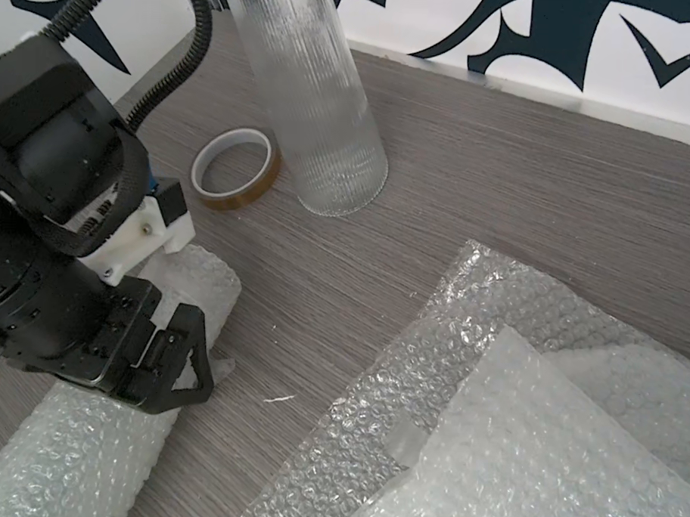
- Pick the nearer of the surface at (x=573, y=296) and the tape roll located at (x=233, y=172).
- The surface at (x=573, y=296) is the nearer one.
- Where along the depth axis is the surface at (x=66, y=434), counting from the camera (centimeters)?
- The camera is 31.3 cm from the surface at (x=66, y=434).
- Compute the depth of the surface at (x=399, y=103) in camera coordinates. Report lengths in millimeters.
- Somewhere near 517 mm.
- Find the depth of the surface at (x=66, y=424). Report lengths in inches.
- Somewhere near 12.4 in.
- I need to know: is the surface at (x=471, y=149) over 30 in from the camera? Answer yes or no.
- no
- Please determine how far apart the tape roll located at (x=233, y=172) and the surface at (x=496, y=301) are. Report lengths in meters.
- ~0.290 m
